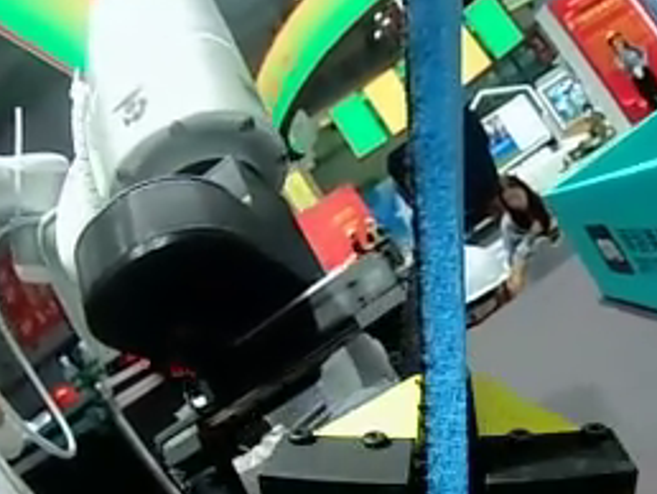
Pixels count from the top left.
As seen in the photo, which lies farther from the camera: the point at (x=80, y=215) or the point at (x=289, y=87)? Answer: The point at (x=289, y=87)
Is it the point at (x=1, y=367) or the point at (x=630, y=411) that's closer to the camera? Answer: The point at (x=630, y=411)
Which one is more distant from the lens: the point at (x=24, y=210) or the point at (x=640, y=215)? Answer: The point at (x=24, y=210)
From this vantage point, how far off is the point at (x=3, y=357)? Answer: Around 4980 mm
